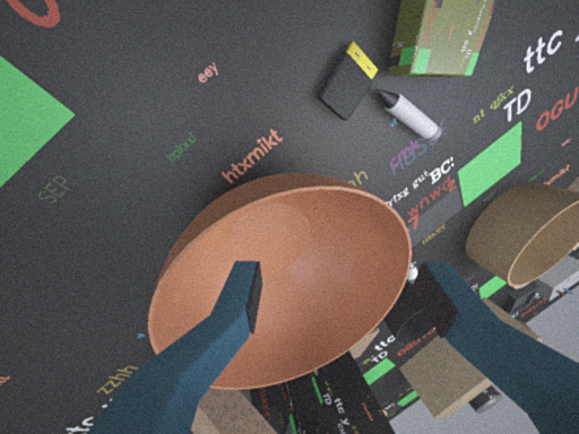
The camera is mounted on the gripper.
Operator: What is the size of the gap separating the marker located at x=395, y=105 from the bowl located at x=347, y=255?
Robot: 8.5 cm
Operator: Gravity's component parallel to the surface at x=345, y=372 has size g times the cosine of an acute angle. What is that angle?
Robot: 0°
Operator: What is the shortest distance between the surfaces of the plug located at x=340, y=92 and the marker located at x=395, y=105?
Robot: 0.7 cm
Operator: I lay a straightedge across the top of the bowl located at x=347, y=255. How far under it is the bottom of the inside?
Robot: 8.3 cm
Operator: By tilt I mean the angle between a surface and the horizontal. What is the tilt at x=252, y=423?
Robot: 90°
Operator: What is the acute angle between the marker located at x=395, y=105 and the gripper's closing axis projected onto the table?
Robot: 28°
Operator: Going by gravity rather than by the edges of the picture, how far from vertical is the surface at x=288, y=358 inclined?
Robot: 5°
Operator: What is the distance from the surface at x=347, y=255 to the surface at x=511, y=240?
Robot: 24.2 cm
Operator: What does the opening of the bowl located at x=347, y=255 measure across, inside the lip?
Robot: 17.5 cm
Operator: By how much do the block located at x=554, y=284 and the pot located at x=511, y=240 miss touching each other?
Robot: 25.4 cm
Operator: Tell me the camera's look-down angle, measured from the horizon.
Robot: 56°
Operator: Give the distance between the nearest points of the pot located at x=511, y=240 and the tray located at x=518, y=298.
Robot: 22.3 cm
